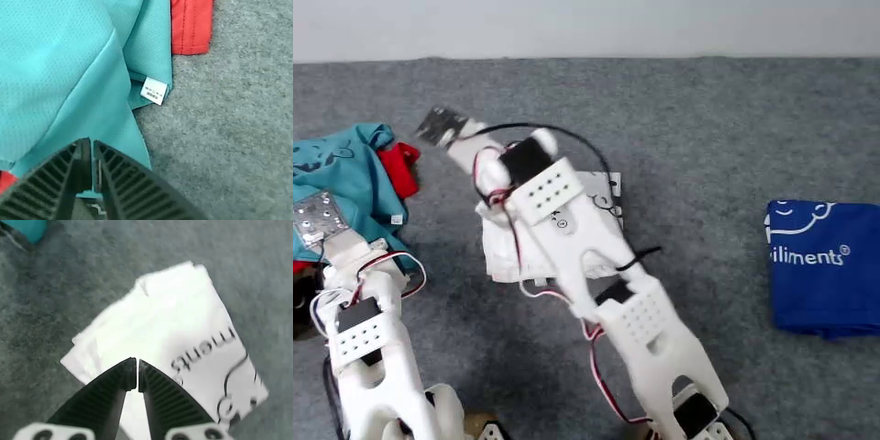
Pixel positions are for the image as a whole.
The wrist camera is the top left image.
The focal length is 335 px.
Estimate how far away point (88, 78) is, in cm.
13.1
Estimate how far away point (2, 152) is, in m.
0.110
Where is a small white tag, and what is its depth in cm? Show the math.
Position in the image: (154, 90)
Edges: (143, 85), (164, 95)
Span in pixels = √((164 − 143)² + (95 − 85)²) = 23 px
Real span ≈ 1.4 cm
Distance from the camera = focal length × real span / span in pixels = 335 × 1.4 / 23 = 20.4 cm
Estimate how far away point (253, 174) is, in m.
0.192
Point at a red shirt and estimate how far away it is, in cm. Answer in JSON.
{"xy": [193, 1], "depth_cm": 21.0}
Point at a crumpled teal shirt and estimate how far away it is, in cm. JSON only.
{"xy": [7, 24], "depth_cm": 12.0}
